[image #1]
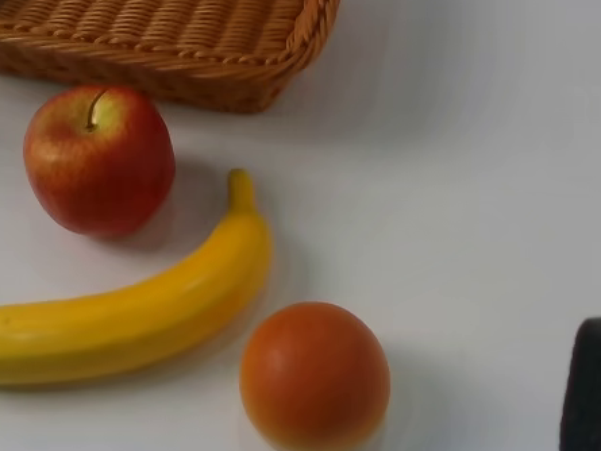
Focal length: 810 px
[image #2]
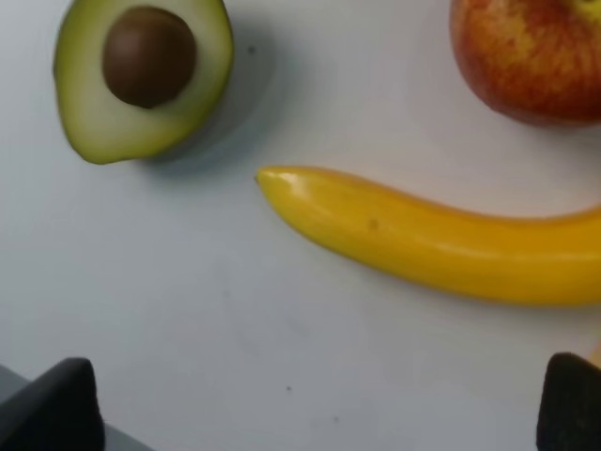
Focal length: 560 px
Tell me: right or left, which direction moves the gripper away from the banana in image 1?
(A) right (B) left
A
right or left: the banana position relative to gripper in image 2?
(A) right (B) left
A
